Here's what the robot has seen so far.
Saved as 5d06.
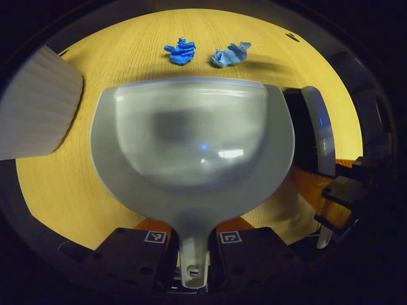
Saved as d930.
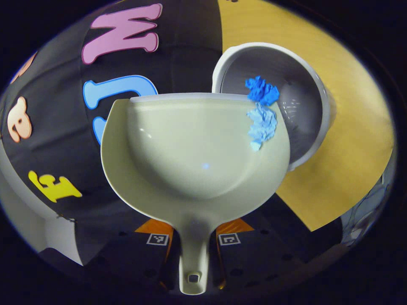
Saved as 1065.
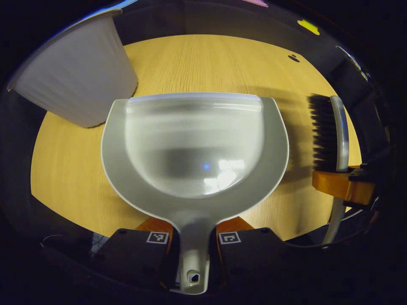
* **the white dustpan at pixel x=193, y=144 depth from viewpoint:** 13 cm
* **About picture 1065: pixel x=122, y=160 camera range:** 11 cm
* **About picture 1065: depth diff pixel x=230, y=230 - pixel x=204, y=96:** -4 cm
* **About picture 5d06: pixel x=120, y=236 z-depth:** 6 cm
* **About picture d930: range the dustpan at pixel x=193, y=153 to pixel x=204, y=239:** 9 cm
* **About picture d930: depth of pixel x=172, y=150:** 12 cm
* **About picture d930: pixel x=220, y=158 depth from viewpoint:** 13 cm
